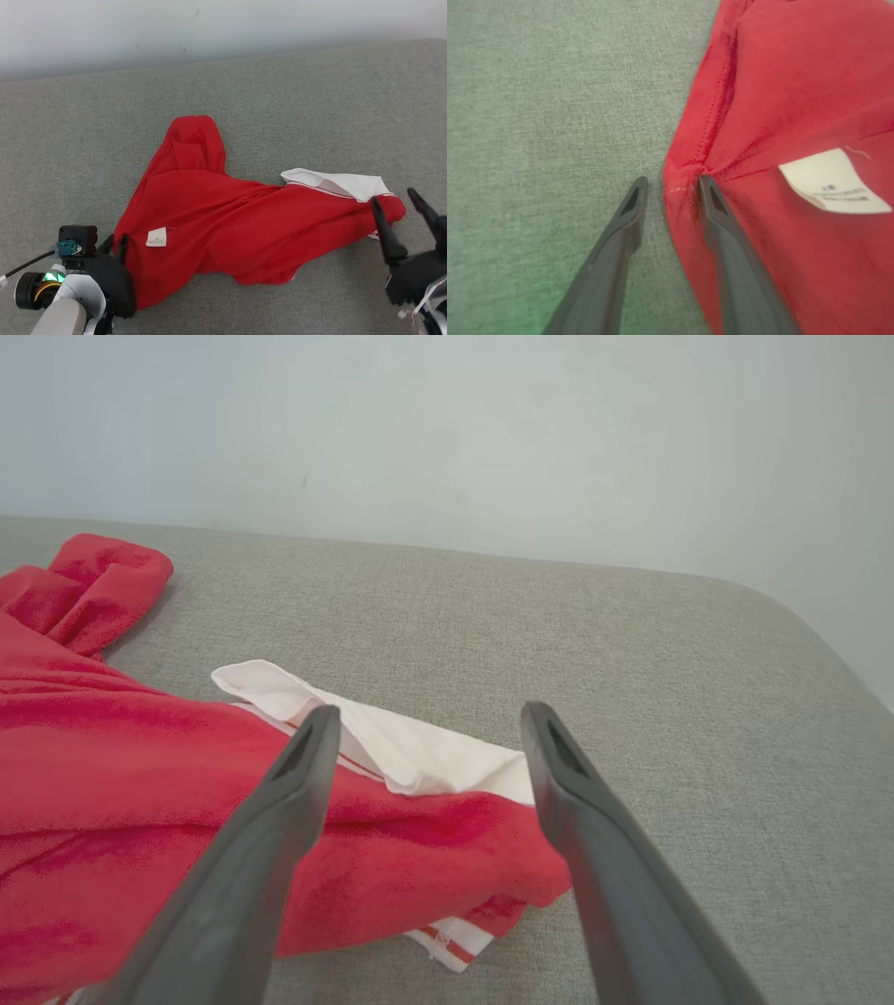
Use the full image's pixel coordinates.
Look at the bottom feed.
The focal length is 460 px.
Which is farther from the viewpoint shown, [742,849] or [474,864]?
[742,849]

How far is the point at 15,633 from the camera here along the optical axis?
0.201 m

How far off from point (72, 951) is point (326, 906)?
0.240 ft

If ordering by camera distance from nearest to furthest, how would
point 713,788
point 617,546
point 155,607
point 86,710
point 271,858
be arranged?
point 271,858 < point 86,710 < point 713,788 < point 155,607 < point 617,546

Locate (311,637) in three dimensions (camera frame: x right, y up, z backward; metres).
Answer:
(-0.084, 0.020, -0.288)

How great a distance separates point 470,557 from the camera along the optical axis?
0.421 meters

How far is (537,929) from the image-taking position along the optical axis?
0.559ft

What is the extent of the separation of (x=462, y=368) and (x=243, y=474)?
27.2cm

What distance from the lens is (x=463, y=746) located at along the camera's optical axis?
0.203 meters

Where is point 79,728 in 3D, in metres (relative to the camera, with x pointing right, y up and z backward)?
(-0.138, -0.022, -0.167)

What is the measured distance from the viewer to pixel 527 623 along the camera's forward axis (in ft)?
1.075

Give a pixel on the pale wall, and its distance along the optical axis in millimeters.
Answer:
[502,428], 511 millimeters

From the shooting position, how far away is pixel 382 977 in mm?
155

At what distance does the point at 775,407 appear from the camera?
1.602 ft

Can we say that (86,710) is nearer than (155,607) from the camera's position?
Yes

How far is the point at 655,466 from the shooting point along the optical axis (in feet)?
1.726

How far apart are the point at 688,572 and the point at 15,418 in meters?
0.822

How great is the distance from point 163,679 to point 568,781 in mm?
240
